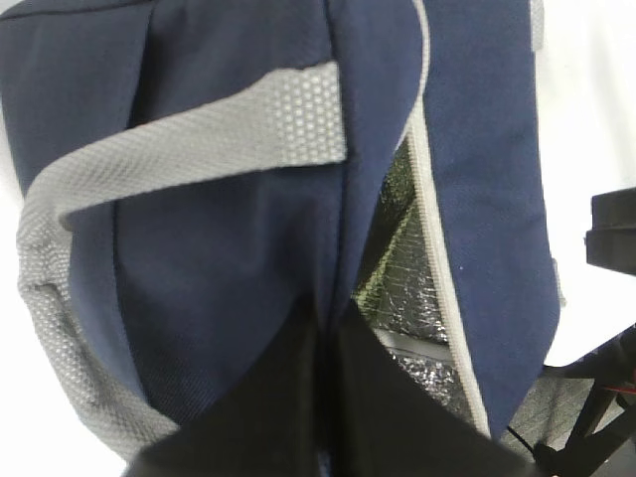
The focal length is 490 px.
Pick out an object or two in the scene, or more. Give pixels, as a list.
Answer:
- grey webbing handle (188,144)

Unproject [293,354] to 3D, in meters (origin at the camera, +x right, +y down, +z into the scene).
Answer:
(-0.004, 0.024, 0.089)

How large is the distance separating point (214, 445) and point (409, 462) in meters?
0.02

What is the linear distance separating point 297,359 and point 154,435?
71mm

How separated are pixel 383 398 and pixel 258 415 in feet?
0.06

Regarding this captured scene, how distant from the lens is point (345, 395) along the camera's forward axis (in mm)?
80

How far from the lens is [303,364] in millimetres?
86

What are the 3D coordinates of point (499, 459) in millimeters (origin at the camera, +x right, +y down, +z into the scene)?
(21, 28, 58)

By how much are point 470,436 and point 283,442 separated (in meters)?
0.02

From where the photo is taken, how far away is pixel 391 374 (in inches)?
3.28

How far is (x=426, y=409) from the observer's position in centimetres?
7.2

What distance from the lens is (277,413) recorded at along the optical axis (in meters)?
0.07

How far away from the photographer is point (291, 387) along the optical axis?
78mm

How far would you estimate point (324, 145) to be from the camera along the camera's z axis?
95 mm

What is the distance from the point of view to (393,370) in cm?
8.5
